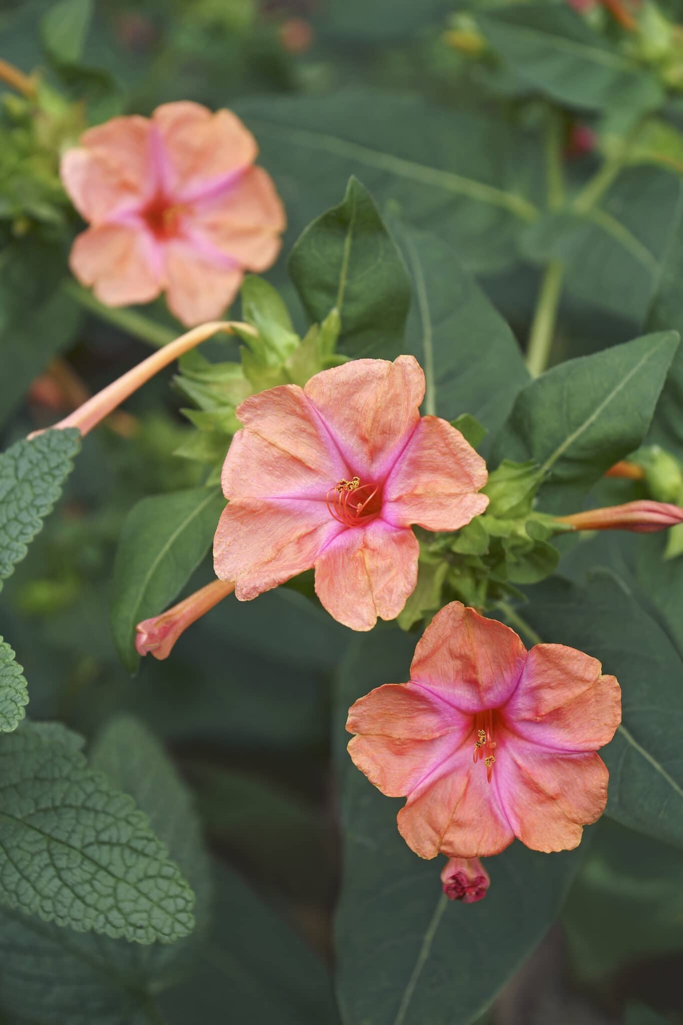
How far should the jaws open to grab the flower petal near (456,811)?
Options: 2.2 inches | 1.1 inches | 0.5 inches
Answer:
0.5 inches
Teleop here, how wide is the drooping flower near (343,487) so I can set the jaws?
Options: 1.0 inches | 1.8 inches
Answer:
1.0 inches
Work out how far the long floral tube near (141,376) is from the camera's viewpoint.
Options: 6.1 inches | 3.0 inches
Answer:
6.1 inches
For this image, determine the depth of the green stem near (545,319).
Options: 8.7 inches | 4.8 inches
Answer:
8.7 inches
